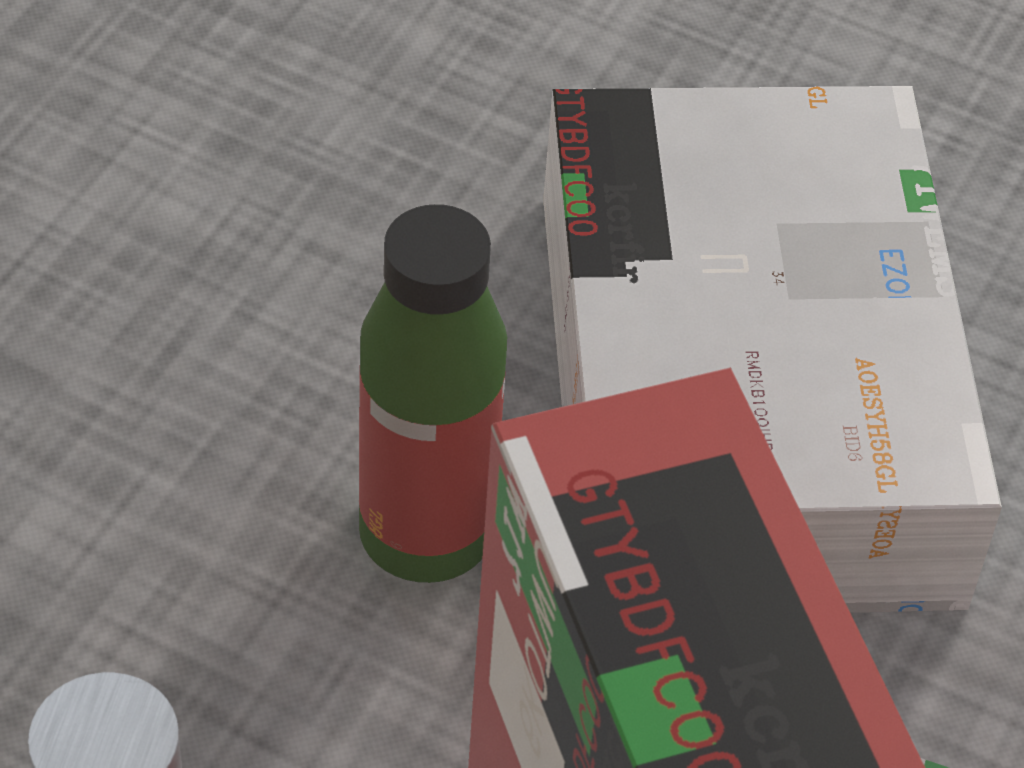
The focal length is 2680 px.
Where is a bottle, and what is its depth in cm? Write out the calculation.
Pixel: (429, 397)
Edge pixels: (359, 391), (503, 395)
Size in the image = sqrt((503 - 359)**2 + (395 - 391)**2) = 144 px
True size ~ 4.2 cm
Distance from the camera = focal length * true size / size in the image = 2680 * 4.2 / 144 = 78.2 cm
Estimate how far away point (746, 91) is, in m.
0.91
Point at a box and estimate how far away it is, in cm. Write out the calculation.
Pixel: (787, 299)
Edge pixels: (558, 367), (963, 331)
Size in the image = sqrt((963 - 558)**2 + (367 - 331)**2) = 407 px
True size ~ 13.2 cm
Distance from the camera = focal length * true size / size in the image = 2680 * 13.2 / 407 = 86.9 cm
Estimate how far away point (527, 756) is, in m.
0.66
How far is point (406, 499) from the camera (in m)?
0.81
